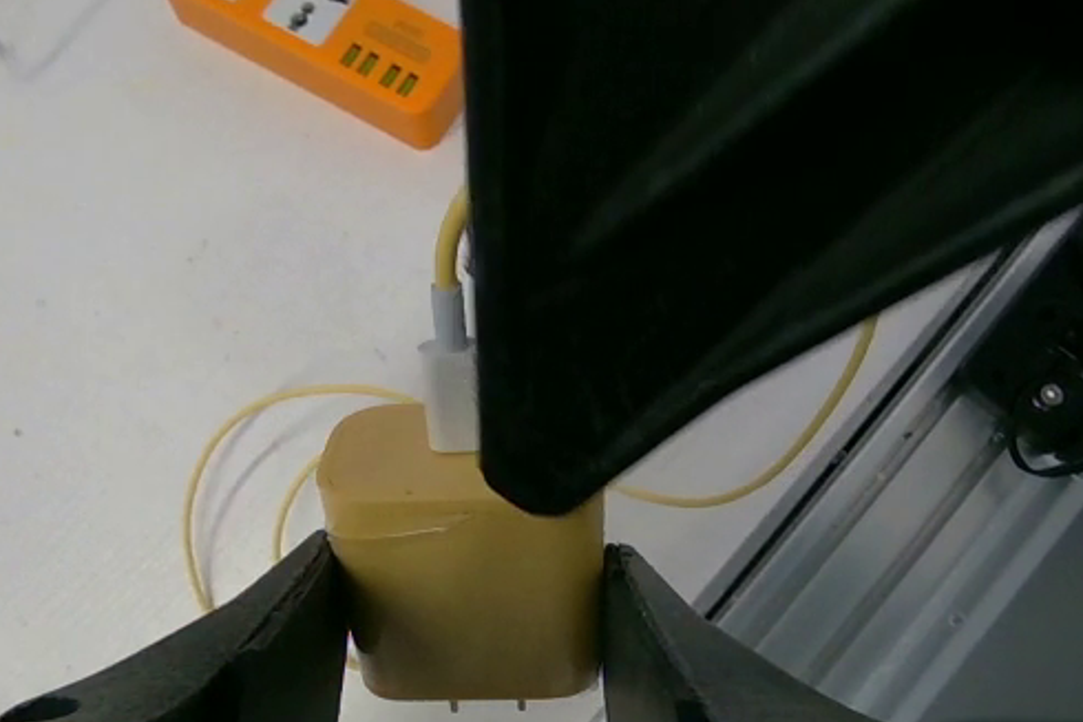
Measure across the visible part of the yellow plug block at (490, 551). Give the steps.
Actual size ~ 3.8 cm
Opposite edges: (337, 551), (602, 551)
Size in pixels = 602 - 337 = 265 px
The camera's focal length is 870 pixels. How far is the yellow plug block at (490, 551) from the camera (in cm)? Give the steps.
Distance = focal length * actual size / size in pixels = 870 * 3.8 / 265 = 12.5 cm
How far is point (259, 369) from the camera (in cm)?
40.2
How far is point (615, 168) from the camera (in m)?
0.084
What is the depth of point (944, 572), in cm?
37.2
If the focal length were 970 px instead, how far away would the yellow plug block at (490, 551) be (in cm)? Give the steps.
Distance = focal length * actual size / size in pixels = 970 * 3.8 / 265 = 13.9 cm
